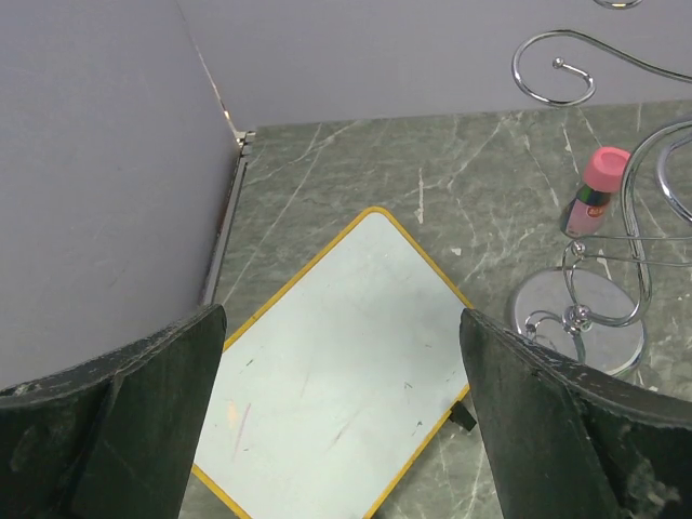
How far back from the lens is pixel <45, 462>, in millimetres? 62 millimetres
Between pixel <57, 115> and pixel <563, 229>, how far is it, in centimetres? 57.1 centimetres
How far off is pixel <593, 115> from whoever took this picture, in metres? 0.655 metres
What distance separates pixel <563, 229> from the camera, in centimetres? 54.9 centimetres
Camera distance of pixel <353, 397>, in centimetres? 40.4 centimetres
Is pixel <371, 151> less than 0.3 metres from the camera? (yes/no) No
